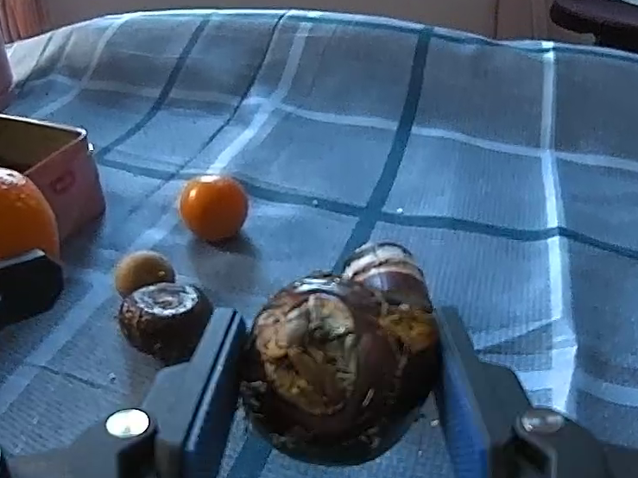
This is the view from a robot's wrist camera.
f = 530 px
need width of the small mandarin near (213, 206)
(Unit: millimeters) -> 37 mm
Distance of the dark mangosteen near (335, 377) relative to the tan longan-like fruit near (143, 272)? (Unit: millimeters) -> 150 mm
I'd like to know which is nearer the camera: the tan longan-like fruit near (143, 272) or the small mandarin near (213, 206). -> the tan longan-like fruit
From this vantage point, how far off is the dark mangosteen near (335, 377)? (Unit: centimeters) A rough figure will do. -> 9 cm
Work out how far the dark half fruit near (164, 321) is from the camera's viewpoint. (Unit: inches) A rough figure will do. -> 8 in
